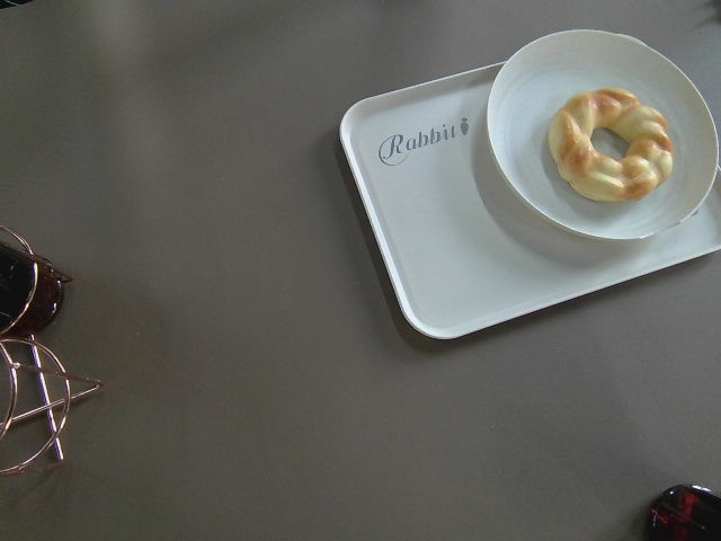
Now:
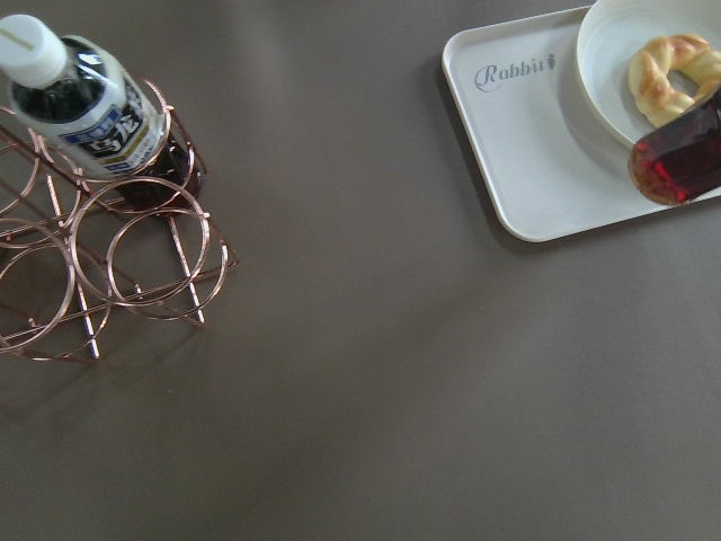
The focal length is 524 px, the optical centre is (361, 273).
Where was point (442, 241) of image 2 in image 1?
[340, 343]
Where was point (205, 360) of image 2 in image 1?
[65, 502]
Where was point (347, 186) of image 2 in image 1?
[233, 284]
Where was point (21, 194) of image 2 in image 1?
out of view
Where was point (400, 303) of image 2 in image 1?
[292, 420]
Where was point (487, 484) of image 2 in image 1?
out of view
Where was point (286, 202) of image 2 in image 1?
[163, 307]
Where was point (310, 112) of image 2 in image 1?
[192, 199]
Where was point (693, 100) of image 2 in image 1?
[620, 165]
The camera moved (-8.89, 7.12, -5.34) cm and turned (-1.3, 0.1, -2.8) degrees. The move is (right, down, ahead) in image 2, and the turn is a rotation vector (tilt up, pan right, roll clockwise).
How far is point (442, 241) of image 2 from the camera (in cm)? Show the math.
Match in image 1: (340, 343)
Lens distortion: small
Without the rotation = (340, 343) rotated by (1.3, -0.1, 2.8) degrees = (336, 330)
Disparity in x = 336 - 442 = -106 px
Pixels from centre = 336 - 361 = -25 px
Depth = (focal length × move right - pixels from centre × move ahead) / disparity = (524 × (-8.89) - (-25) × (-5.34)) / (-106) = (-4658.36 - 133.5) / (-106) = -4791.86 / (-106) = 45.2 cm
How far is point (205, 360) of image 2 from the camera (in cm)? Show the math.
Match in image 1: (65, 502)
Lens distortion: small
Without the rotation = (65, 502) rotated by (1.3, -0.1, 2.8) degrees = (56, 474)
Disparity in x = 56 - 205 = -149 px
Pixels from centre = 56 - 361 = -305 px
Depth = (focal length × move right - pixels from centre × move ahead) / disparity = (524 × (-8.89) - (-305) × (-5.34)) / (-149) = (-4658.36 - 1628.7) / (-149) = -6287.06 / (-149) = 42.2 cm
